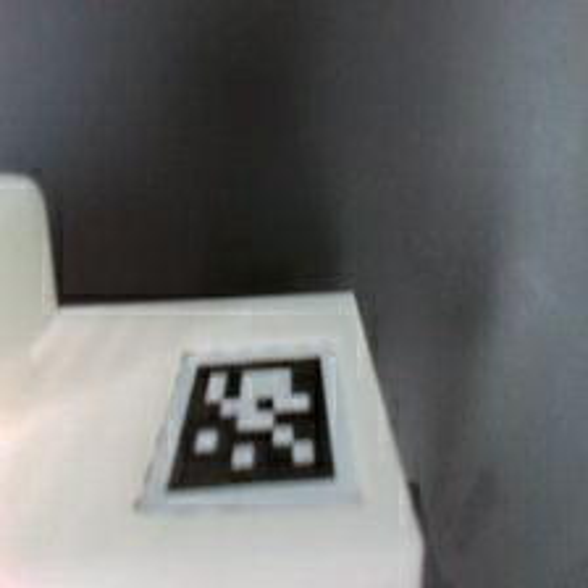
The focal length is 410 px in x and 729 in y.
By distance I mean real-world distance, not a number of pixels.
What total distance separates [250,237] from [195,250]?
0.042 feet

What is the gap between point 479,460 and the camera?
0.359ft

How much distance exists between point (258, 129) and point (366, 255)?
0.098 ft

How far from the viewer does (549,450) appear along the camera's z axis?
110mm

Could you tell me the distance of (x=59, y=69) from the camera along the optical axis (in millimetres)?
86

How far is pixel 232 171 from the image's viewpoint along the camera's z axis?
0.092 m

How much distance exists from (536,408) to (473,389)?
1.8 centimetres

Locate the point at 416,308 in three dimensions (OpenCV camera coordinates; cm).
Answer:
(2.9, 0.3, 10.1)

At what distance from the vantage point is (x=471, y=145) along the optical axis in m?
0.094

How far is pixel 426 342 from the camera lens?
0.103m

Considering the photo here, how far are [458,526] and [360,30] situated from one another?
78 mm

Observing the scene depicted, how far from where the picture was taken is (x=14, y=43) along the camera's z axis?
84 mm

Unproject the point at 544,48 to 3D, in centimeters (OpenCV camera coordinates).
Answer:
(5.4, -3.0, 9.1)

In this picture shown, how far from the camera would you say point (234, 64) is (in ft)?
0.289

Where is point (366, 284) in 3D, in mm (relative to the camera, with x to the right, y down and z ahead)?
(16, -1, 99)

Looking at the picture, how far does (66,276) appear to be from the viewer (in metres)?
0.094

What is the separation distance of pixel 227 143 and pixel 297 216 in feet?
0.060
